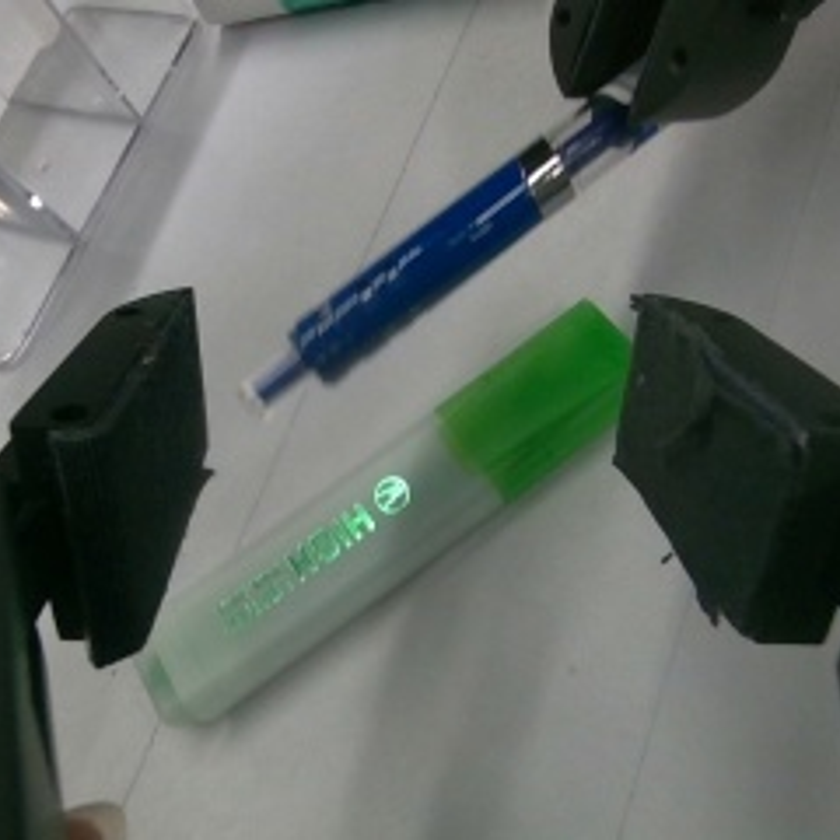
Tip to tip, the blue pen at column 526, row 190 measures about 7.4 cm.
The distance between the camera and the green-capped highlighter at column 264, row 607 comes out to 15.1 cm.
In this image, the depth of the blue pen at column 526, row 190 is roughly 11.8 cm.
